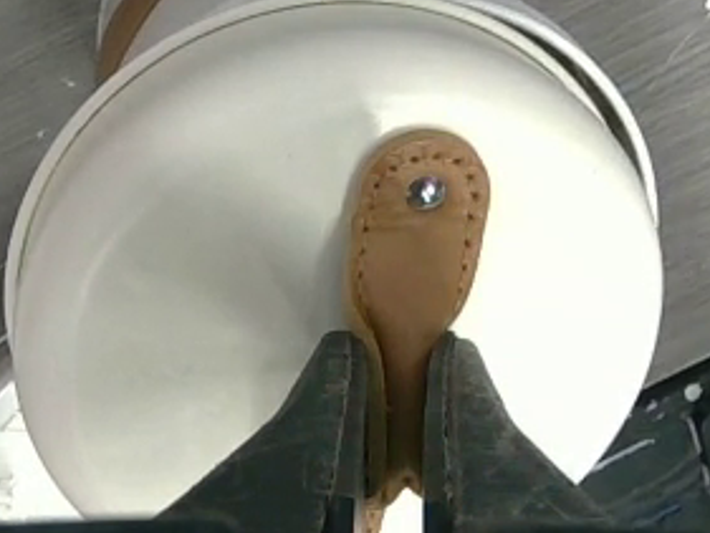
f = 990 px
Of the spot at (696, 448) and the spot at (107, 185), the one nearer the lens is the spot at (107, 185).
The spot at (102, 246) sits 5.4 in from the camera.
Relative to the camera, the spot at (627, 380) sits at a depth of 6.5 in.
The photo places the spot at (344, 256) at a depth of 5.5 in.
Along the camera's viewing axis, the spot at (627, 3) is 12.9 in out.
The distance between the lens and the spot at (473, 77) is 5.4 in.
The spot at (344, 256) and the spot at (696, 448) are 13.3 in apart.
